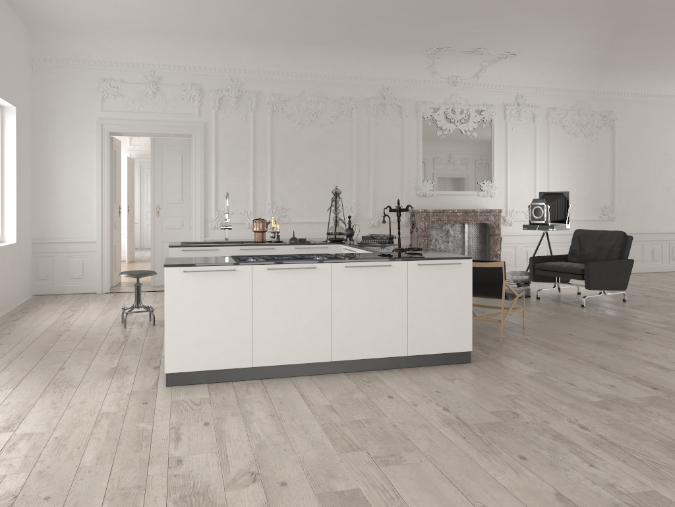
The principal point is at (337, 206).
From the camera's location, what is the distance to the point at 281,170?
9447mm

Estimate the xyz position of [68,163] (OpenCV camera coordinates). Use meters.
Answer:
(-3.97, -0.64, 8.61)

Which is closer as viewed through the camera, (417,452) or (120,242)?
(417,452)

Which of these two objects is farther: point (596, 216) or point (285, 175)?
point (596, 216)

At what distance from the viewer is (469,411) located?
372 cm

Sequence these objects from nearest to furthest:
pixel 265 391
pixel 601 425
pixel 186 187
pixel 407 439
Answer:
pixel 407 439, pixel 601 425, pixel 265 391, pixel 186 187

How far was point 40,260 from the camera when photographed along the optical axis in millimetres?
8512

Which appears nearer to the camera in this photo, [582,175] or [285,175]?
[285,175]

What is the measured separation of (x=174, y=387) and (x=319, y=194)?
5.67 m

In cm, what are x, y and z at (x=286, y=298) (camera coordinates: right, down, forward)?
(-39, 69, 444)

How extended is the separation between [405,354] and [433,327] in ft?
1.05

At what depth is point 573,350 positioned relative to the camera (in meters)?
5.26

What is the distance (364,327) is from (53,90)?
6468mm

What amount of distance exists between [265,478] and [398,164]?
24.9 ft

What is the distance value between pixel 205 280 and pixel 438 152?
667cm

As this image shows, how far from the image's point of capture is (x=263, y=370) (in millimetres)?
4402

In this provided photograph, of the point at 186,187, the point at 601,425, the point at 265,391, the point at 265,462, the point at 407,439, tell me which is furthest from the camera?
the point at 186,187

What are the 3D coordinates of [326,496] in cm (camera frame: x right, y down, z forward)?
(-5, 131, 263)

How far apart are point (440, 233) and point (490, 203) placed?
3.51 feet

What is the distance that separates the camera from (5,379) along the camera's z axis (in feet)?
14.4

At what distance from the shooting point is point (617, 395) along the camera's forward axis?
4022 mm

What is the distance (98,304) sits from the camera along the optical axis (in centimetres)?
776

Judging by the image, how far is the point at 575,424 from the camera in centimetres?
349
